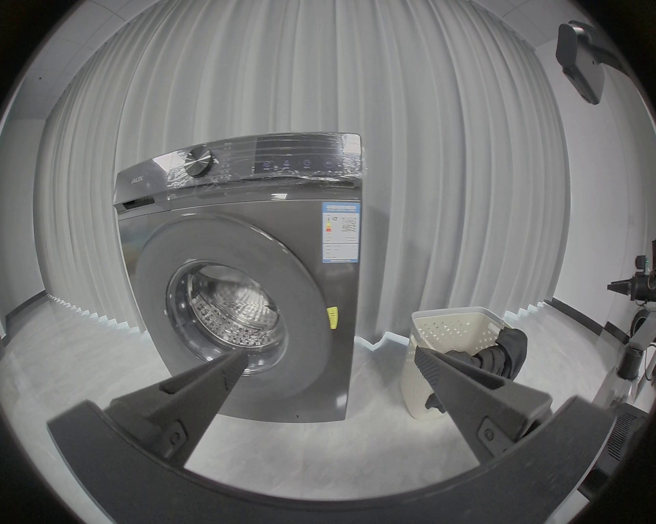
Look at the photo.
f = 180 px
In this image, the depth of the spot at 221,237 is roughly 28.5cm.
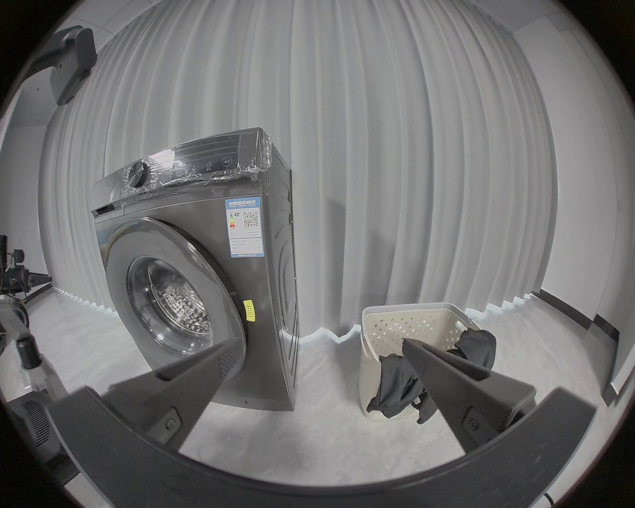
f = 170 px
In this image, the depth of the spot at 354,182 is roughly 67.5cm.
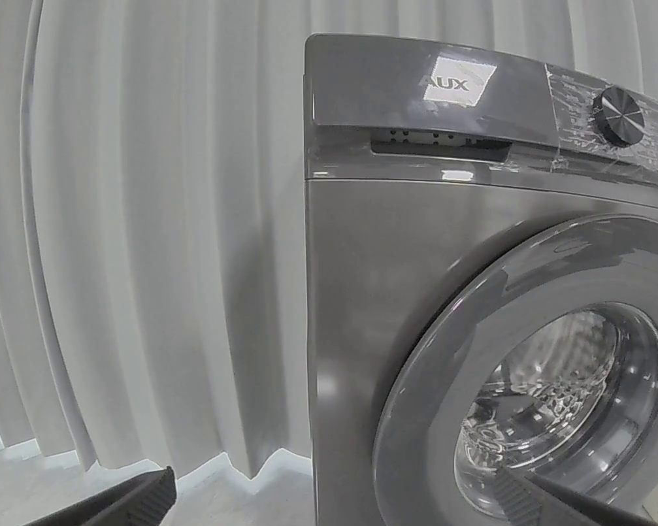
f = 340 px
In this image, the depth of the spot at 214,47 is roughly 60.1cm.
